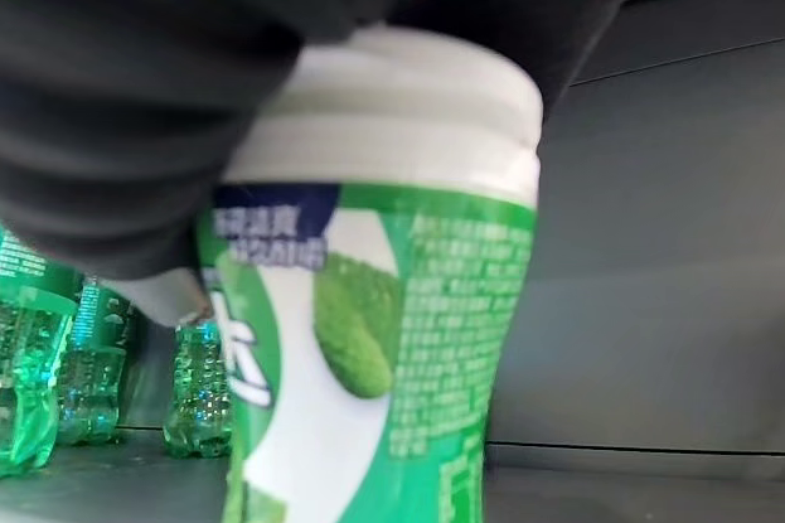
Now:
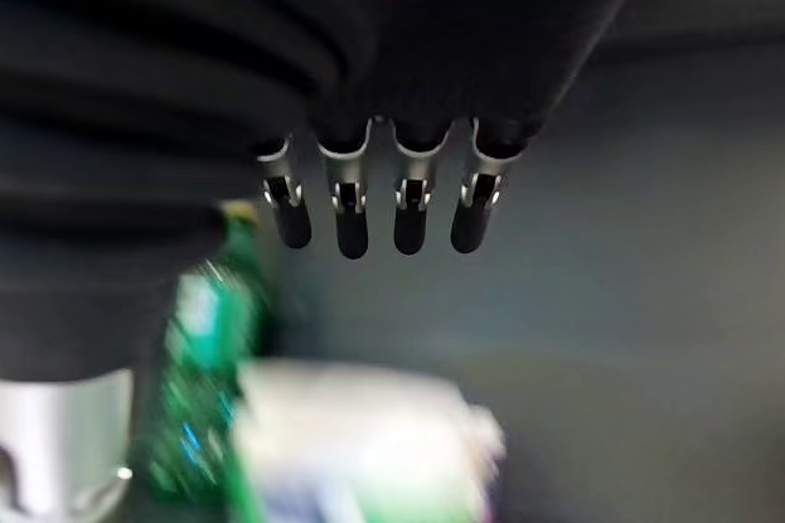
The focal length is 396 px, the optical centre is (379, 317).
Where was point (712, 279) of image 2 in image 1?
[663, 205]
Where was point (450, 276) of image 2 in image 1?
hidden
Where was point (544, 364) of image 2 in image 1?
[517, 306]
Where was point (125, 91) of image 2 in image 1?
on the gripper
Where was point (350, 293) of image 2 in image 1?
hidden
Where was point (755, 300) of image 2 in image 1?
[706, 219]
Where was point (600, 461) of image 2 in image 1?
[577, 388]
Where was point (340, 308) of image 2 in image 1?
hidden
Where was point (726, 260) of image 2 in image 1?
[675, 186]
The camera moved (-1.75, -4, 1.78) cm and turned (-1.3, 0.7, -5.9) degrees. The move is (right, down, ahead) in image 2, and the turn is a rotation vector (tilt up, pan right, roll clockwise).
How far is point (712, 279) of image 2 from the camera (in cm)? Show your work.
Same point in image 1: (663, 205)
Lens distortion: small
Corrected for the turn = (663, 205) rotated by (1.3, -0.7, 5.9) degrees = (668, 226)
Disparity in y = 226 - 279 = -53 px
Pixels from centre = 226 - 317 = -91 px
Depth = (focal length · move down - pixels from centre · move ahead) / disparity = (396 · (-4) - (-91) · 1.78) / (-53) = (-1584 - (-161.98)) / (-53) = -1422.02 / (-53) = 26.8 cm
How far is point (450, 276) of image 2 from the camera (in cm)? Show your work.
Same point in image 1: hidden, so can't triangulate
Estimated depth ≈ 33.1 cm
